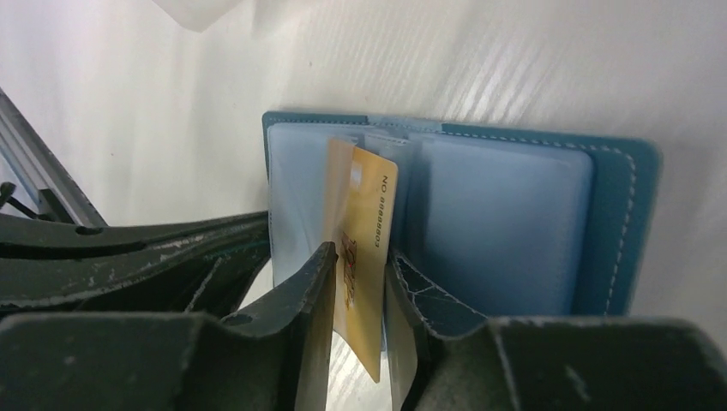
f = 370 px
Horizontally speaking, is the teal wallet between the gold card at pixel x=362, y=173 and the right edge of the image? yes
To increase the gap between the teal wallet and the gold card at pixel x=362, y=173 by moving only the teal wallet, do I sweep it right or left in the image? right
